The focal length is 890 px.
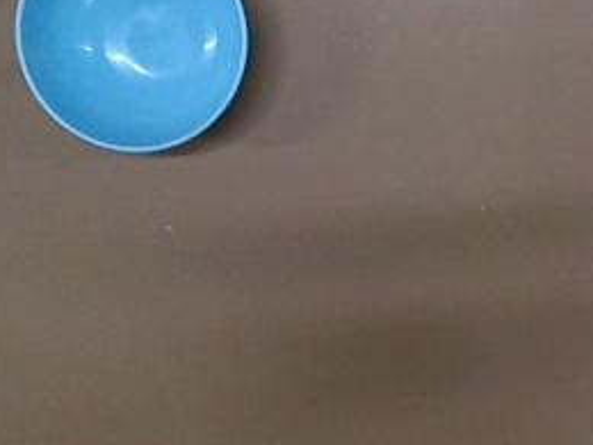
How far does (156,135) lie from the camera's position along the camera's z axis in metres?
0.565

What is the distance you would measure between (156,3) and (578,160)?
284 mm

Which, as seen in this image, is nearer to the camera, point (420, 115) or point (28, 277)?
point (420, 115)

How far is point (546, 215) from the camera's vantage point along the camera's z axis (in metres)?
0.562

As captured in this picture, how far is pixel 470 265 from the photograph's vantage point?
1.896 feet

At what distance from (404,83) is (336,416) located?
9.03 inches

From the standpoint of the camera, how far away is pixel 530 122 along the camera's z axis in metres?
0.552

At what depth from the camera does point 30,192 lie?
617 mm

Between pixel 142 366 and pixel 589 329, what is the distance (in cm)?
30.0

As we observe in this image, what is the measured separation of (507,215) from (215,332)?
209 millimetres

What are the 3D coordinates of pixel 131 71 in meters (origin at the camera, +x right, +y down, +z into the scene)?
(-0.101, -0.095, 0.577)

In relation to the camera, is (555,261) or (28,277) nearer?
(555,261)

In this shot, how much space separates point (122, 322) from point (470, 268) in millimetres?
234

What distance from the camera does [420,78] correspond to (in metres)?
0.559

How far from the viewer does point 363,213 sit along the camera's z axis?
22.94 inches

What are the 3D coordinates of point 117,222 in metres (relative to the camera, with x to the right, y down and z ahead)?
(-0.113, -0.001, 0.612)

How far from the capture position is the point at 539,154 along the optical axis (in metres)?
0.555

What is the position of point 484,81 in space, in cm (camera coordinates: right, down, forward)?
(12.0, -9.0, 55.2)

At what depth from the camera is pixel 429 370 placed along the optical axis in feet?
1.960

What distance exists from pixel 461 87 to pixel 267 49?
0.126 m

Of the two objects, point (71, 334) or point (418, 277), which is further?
point (71, 334)
